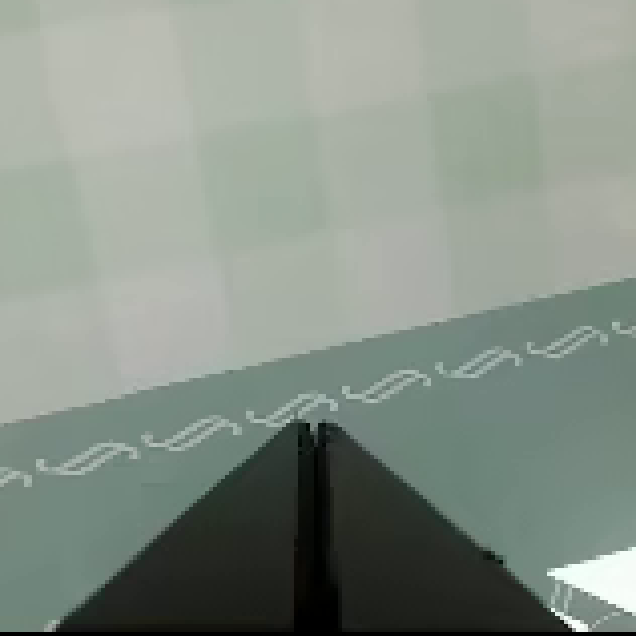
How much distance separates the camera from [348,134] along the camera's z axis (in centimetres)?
31.4

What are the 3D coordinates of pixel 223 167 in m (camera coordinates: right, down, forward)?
(-0.030, -0.048, 0.306)

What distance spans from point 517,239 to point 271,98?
9.8 centimetres

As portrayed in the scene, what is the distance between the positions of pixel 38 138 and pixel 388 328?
0.421 ft

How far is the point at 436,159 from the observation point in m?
0.322

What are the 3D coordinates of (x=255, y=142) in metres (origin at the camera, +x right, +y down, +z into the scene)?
(-0.020, -0.056, 0.307)

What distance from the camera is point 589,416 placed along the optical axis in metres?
0.354

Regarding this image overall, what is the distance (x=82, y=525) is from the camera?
0.318 meters

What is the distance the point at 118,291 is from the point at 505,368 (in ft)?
0.448

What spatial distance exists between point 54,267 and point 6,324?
0.075 feet

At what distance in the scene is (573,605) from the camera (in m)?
0.368

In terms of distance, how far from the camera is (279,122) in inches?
12.12

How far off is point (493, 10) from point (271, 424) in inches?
6.15

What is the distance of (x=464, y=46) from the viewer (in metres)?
0.317

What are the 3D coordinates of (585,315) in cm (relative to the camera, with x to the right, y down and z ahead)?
(9.6, -0.1, 34.6)

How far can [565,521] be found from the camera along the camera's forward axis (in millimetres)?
360

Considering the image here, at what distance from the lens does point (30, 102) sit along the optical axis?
29.1 cm

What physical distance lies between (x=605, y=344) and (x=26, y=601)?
0.219 metres
